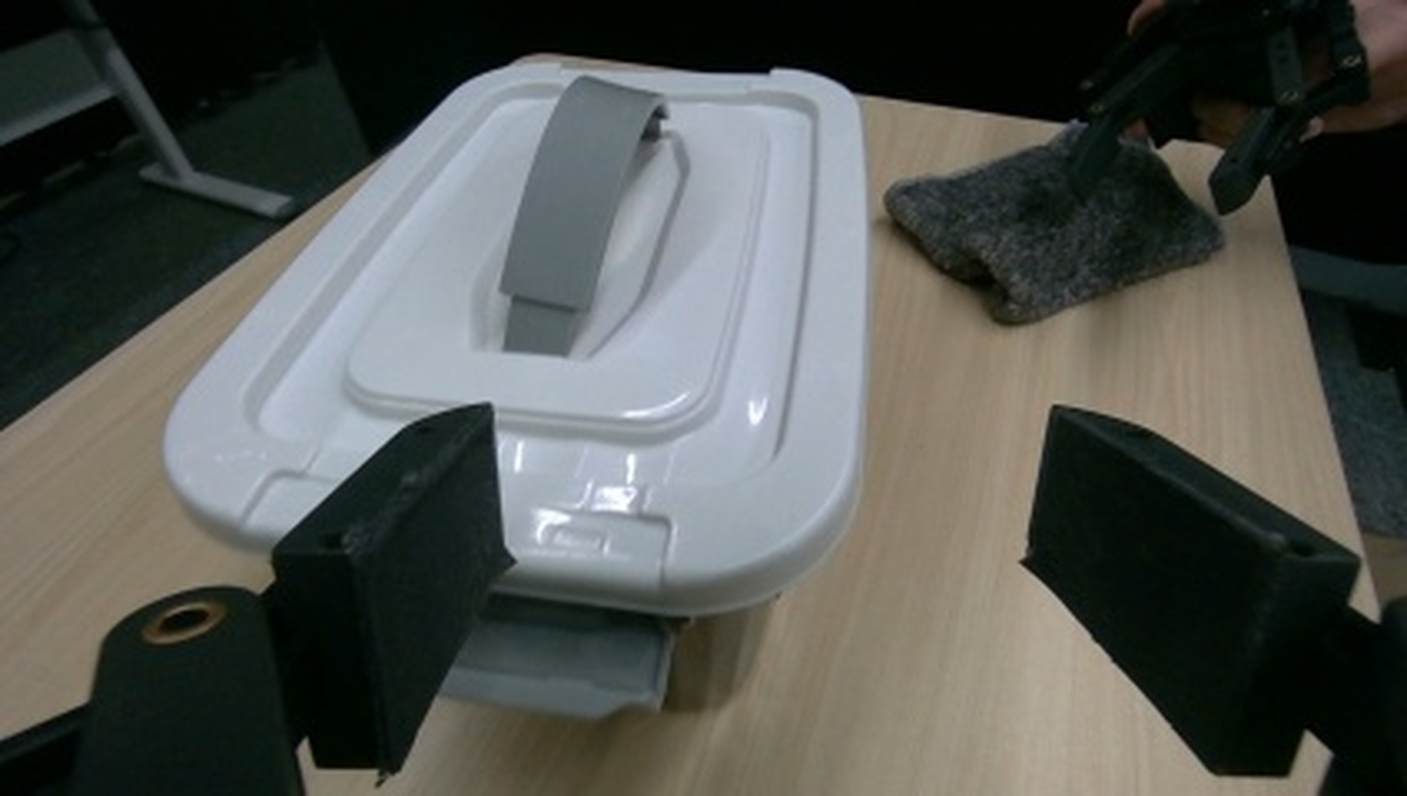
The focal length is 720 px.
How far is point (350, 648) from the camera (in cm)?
6.5
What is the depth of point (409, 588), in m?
0.072
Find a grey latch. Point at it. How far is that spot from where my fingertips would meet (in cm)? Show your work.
Where the fingertips would meet: pixel (765, 445), depth ≈ 11.4 cm
Grey latch: pixel (608, 114), depth ≈ 20.0 cm
Ahead = object depth - fingertip depth = 20.0 - 11.4 = 8.6 cm
Right of the fingertips ≈ -3.6 cm
Down from the fingertips ≈ -8.6 cm
Total distance = √(ahead² + right² + down²) = √(8.6² + (-3.6)² + (-8.6)²) = 12.7 cm
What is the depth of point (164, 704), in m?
0.051
